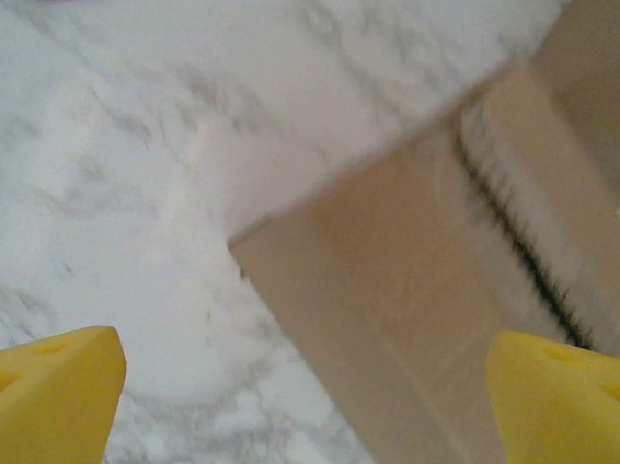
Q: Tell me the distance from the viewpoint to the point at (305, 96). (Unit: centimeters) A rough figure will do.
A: 33
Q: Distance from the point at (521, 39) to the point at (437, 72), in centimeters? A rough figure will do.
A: 12
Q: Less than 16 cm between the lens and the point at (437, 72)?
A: no
